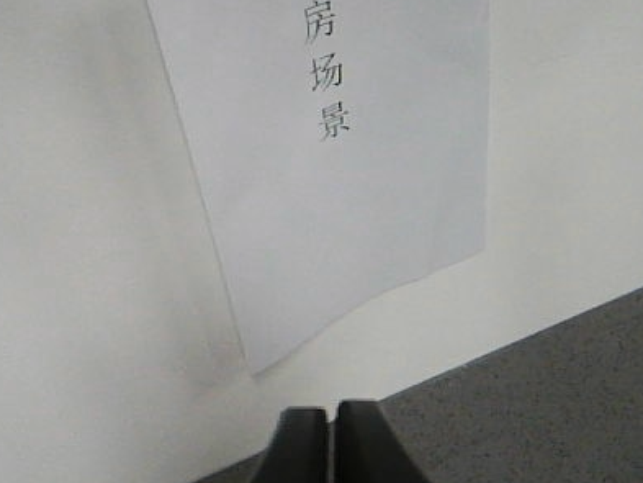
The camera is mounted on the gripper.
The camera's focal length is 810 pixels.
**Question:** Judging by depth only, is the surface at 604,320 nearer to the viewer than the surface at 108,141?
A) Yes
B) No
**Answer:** B

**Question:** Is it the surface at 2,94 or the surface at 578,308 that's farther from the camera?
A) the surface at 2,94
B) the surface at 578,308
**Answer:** B

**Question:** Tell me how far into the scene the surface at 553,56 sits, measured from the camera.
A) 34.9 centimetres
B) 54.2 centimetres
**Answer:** B

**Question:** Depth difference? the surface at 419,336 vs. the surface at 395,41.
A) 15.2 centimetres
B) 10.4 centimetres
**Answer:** A

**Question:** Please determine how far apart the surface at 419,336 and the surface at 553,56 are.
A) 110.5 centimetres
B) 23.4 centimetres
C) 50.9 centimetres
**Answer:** B

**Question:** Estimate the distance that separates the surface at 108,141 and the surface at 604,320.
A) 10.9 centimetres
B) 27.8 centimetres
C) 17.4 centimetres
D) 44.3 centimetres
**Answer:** D

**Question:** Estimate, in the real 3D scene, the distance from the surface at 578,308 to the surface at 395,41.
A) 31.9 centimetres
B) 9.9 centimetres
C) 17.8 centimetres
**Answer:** A

